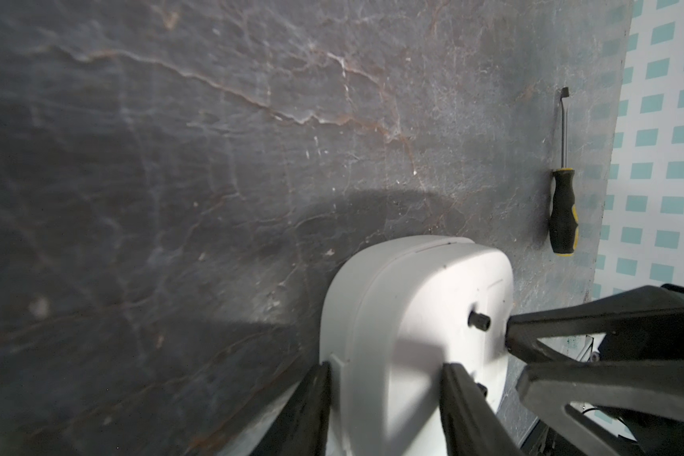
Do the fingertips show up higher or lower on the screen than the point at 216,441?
The fingertips are higher in the photo.
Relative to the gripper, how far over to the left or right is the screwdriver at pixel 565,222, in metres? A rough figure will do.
That's 0.18 m to the right.
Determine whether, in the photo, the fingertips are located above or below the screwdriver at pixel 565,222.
In the photo, the fingertips are below the screwdriver at pixel 565,222.
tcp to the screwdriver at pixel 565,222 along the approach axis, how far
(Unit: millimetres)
The screwdriver at pixel 565,222 is 178 mm ahead.
